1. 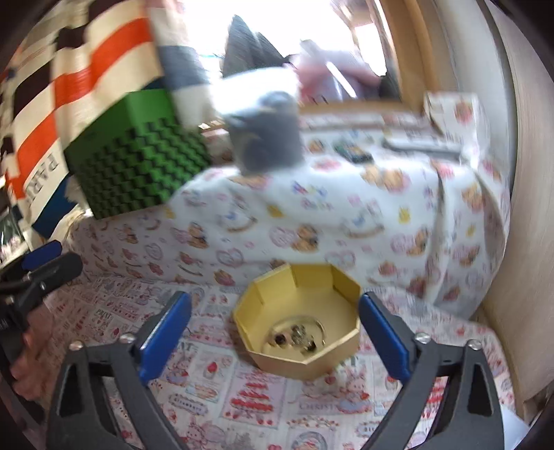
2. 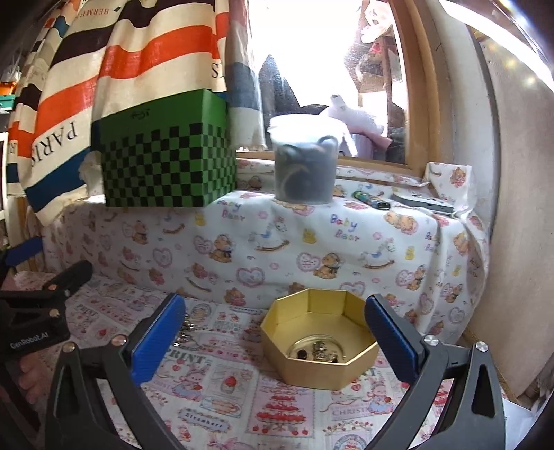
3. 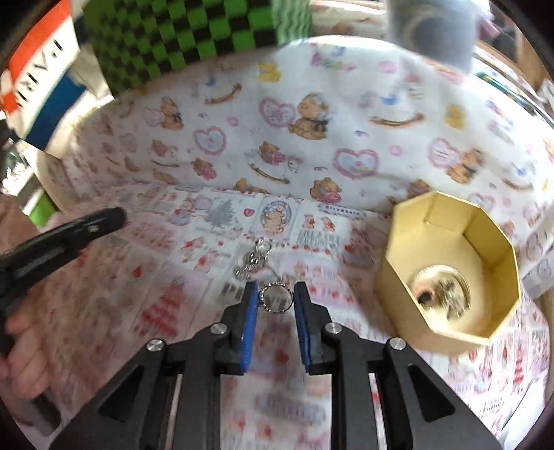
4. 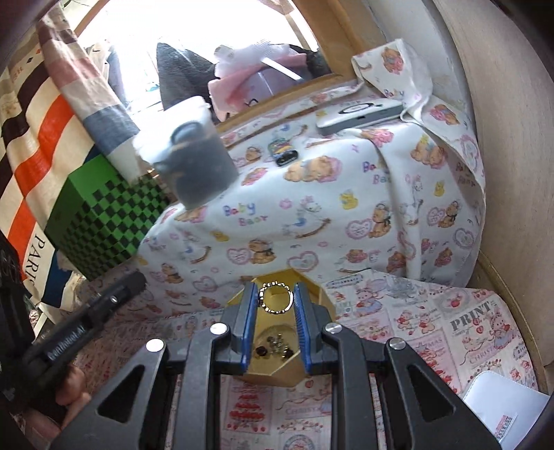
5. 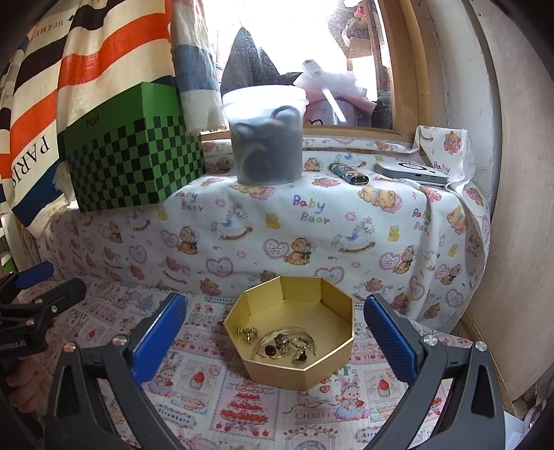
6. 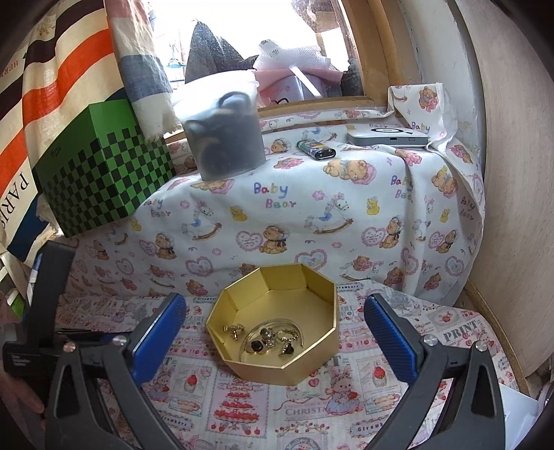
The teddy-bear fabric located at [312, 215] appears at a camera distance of 19.6 cm.
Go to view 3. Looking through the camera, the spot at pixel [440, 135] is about 10.5 cm away.
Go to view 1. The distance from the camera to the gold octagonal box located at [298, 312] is 22.7 cm.
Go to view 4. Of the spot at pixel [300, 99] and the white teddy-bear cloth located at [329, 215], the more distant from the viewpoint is the spot at pixel [300, 99].
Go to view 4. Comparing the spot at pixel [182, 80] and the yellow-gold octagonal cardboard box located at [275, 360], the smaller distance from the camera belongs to the yellow-gold octagonal cardboard box located at [275, 360].
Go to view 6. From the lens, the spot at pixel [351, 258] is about 23.0 cm away.
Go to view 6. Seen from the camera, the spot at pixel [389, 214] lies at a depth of 19.8 cm.
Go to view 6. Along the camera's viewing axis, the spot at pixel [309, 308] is 21.5 cm out.
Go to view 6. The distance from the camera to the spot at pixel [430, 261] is 22.7 cm.
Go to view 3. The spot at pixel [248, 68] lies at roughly 11.4 cm from the camera.
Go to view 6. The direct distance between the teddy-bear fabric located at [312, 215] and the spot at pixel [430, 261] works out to 18.5 cm.
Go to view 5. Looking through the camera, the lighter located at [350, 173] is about 21.7 cm away.
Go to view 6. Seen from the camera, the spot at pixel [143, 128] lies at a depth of 19.4 cm.
